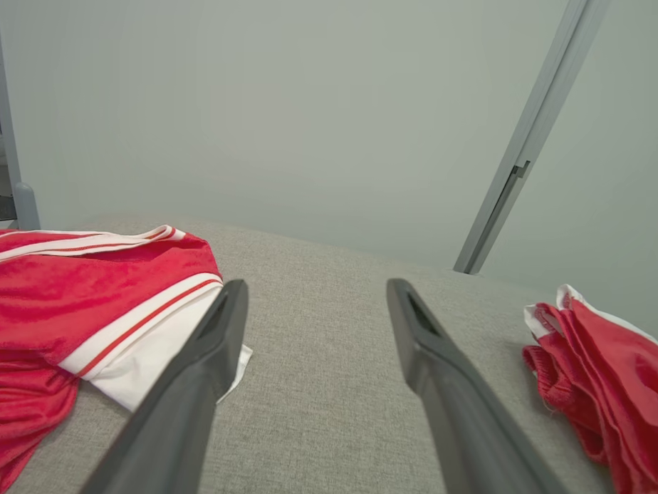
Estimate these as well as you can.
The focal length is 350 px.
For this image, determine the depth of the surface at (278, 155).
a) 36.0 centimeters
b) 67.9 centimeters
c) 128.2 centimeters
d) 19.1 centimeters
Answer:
b
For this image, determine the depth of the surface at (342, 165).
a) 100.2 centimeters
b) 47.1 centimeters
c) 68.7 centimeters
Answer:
c
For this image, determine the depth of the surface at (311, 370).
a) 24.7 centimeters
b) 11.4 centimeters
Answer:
a
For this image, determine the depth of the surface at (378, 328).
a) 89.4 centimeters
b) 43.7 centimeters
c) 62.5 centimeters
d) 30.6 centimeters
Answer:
d
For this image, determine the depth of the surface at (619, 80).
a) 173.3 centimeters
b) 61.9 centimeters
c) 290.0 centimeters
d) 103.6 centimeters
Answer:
b
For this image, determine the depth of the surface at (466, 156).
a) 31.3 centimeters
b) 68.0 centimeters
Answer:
b
